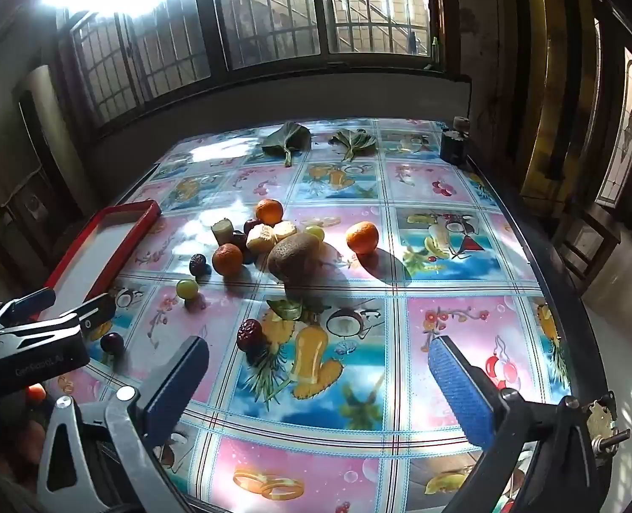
**Is the surface at (378, 282) nearer than 20 inches to the camera or not?
(A) Yes
(B) No**
A

**What's the camera's distance to the surface at (261, 472)?
(A) 5 inches
(B) 3 inches**
A

**Tell me which of the surface at (182, 266) and the surface at (490, 346) sits nearer to the lens.
(A) the surface at (182, 266)
(B) the surface at (490, 346)**
B

**How much farther off is the surface at (449, 177) than the surface at (411, 392)?
(A) 15 inches
(B) 9 inches**
B

**Give me the range from the camera to the surface at (119, 163).
(A) 56 inches
(B) 104 inches
(C) 194 inches
(D) 361 inches**
A

